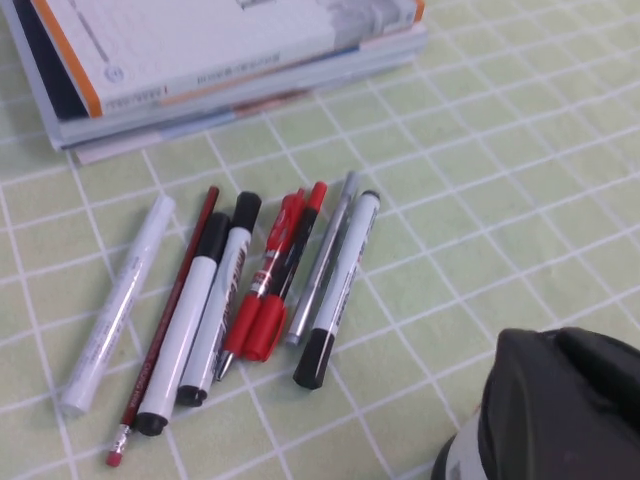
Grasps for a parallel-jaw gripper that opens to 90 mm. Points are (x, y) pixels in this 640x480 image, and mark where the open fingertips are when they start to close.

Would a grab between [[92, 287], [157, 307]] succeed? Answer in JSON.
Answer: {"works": true}

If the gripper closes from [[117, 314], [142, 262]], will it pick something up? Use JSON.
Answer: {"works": false, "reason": "too_narrow"}

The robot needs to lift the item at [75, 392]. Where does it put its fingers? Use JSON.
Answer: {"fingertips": [[94, 291], [157, 304]]}

